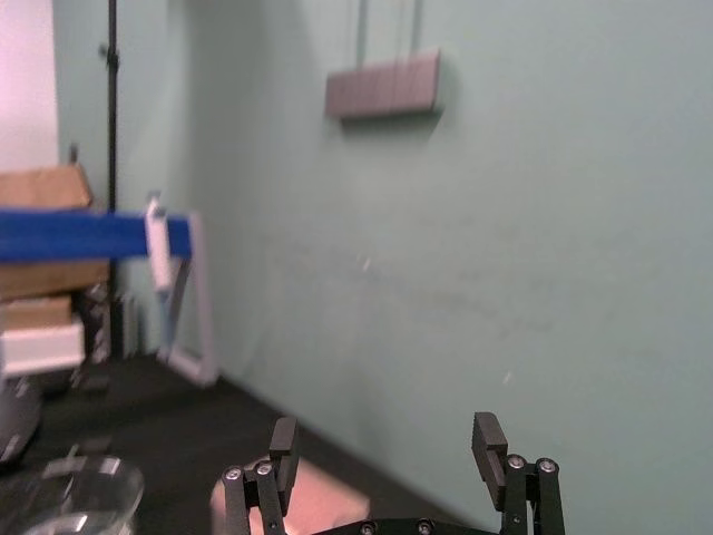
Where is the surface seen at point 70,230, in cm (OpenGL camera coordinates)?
(-39.7, 6.1, -59.5)

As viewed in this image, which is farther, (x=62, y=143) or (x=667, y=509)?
(x=62, y=143)

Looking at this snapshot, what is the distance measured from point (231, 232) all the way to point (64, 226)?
0.650 metres

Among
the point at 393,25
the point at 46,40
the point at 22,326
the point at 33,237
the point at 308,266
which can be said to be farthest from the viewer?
the point at 46,40

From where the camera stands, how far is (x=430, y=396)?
82.1 cm

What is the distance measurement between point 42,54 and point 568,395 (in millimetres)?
2835

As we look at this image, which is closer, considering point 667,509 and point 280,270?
point 667,509

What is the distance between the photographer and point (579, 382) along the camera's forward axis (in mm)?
639

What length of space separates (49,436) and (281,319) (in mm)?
602

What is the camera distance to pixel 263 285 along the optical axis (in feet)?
3.773

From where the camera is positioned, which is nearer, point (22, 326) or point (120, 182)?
point (22, 326)

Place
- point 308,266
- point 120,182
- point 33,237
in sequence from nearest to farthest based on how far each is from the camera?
point 33,237, point 308,266, point 120,182

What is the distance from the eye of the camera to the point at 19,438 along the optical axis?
347 millimetres

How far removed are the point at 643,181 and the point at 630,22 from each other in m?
0.209

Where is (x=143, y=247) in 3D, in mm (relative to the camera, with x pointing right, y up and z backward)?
(-333, 41, -668)

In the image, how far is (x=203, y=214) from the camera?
52.55 inches

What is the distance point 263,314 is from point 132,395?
50.4cm

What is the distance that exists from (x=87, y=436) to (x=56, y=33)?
99.01 inches

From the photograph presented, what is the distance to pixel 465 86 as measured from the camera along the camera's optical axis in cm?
73.2

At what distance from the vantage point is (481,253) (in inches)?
28.72

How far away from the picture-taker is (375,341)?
90.2 centimetres

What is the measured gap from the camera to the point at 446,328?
0.787 meters

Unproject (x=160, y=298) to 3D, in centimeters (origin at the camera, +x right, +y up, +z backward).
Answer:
(-30.6, -3.6, -66.9)
